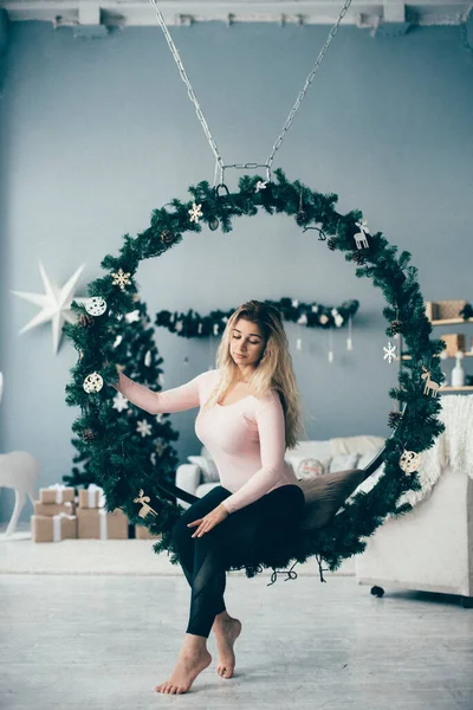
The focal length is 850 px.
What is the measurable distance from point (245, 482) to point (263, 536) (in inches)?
7.8

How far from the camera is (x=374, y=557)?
3861 millimetres

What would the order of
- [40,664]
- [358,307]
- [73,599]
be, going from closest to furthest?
[40,664] < [73,599] < [358,307]

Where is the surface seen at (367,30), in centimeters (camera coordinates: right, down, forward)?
(112, -279, 731)

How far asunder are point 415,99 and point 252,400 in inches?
209

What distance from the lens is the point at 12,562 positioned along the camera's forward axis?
494cm

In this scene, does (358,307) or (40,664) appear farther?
(358,307)

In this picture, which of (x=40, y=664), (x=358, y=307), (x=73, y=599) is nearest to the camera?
(x=40, y=664)

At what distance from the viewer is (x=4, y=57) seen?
7305mm

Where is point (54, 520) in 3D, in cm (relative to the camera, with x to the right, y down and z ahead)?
(-126, 115, 592)

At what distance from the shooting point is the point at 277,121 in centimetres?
723

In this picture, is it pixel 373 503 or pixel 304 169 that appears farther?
pixel 304 169

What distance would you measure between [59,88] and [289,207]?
504cm

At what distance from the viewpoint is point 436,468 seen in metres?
3.67

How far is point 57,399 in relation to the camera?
23.3ft

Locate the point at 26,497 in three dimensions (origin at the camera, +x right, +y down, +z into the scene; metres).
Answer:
(-1.74, 1.18, 7.04)

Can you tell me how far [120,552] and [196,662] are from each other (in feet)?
9.69

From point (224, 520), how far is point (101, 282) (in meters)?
0.91

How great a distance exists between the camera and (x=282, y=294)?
7.08 m

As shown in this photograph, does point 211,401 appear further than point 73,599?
No

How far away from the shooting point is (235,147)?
7.21m

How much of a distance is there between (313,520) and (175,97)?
533 centimetres

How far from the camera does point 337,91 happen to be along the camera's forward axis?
23.7ft
